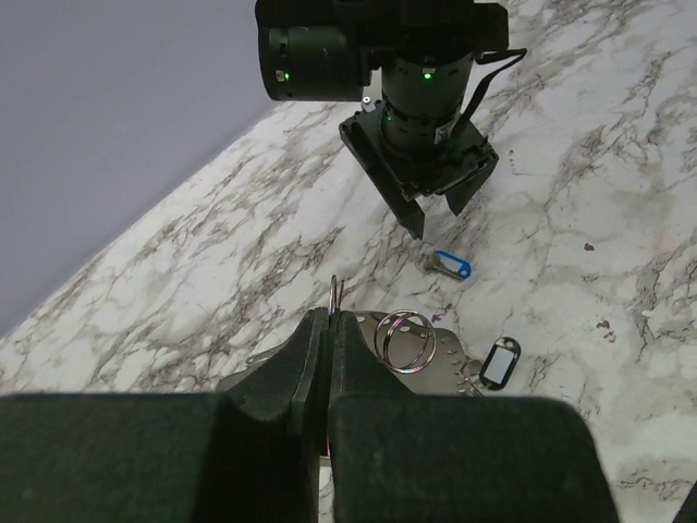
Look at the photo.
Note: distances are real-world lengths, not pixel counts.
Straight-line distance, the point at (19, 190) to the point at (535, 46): 73.5 cm.
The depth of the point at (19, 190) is 56.4 cm.
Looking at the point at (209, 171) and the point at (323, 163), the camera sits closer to the point at (323, 163).
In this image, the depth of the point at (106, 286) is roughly 59.9 cm.
